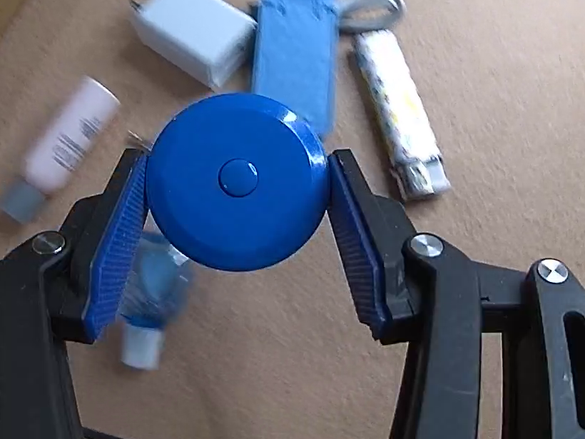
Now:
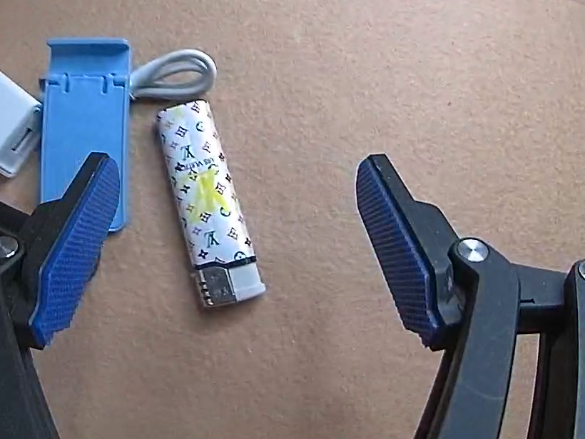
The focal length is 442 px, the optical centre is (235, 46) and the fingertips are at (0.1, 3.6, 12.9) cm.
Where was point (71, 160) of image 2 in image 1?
[286, 71]
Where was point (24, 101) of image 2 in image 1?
[240, 19]
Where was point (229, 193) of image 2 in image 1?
[420, 106]
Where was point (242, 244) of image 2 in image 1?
[433, 147]
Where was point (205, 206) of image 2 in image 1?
[405, 114]
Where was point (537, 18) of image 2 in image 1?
out of view
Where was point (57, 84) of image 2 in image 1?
[272, 6]
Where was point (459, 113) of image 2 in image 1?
[567, 66]
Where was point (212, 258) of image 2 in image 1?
[413, 157]
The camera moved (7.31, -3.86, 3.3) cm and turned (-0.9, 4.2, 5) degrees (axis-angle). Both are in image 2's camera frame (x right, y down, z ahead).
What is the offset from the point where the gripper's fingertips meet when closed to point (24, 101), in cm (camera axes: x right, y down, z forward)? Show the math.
Match in image 1: (240, 19)
Lens distortion: too large to triangulate
Estimated depth ≈ 16.5 cm
Right of the camera ≈ -8.6 cm
Down from the camera ≈ 2.2 cm
From the fingertips = (right, down, depth) - fingertips = (-8.6, 2.2, 16.5) - (0.1, 3.6, 12.9) = (-8.7, -1.4, 3.6) cm
If I closed now, would that point be between the fingertips? no
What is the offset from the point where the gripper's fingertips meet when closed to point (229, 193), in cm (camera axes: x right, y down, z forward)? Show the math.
Match in image 1: (420, 106)
Lens distortion: too large to triangulate
Estimated depth ≈ 15.9 cm
Right of the camera ≈ -0.2 cm
Down from the camera ≈ 5.5 cm
From the fingertips = (right, down, depth) - fingertips = (-0.2, 5.5, 15.9) - (0.1, 3.6, 12.9) = (-0.3, 1.9, 3.0) cm
If I closed now, would that point be between the fingertips? no
